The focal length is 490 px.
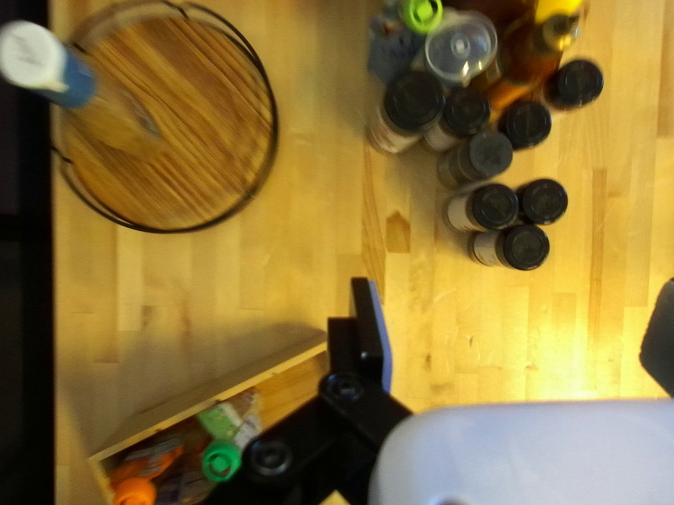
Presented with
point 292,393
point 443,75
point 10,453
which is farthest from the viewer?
point 10,453

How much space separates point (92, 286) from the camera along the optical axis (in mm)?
555

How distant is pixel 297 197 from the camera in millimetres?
568

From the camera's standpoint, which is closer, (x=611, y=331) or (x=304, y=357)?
(x=304, y=357)

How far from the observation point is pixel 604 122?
58.7 centimetres

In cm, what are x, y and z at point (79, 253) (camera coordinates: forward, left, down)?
(55.3, 29.8, 0.1)

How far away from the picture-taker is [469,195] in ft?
1.613

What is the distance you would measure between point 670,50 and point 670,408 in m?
0.653

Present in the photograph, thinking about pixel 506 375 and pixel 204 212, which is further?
pixel 506 375

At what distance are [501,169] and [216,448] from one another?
35.5 centimetres

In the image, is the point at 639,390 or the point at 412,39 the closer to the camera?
the point at 412,39

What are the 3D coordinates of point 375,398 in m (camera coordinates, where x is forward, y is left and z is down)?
(0.103, -0.008, 0.031)

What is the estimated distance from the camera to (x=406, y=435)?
78 millimetres

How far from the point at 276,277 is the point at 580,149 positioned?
1.248ft

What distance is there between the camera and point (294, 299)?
571mm

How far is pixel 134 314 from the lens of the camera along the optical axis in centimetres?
55.9

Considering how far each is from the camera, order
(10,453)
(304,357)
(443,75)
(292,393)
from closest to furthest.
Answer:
1. (443,75)
2. (304,357)
3. (292,393)
4. (10,453)

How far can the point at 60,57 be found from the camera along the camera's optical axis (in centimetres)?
31.9

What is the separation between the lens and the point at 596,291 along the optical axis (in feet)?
1.947

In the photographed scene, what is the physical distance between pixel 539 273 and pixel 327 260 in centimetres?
24.8

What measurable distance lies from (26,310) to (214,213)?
417mm

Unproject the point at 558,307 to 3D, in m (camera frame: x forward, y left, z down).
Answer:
(0.591, -0.259, 0.065)

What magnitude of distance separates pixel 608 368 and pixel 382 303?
0.279 metres
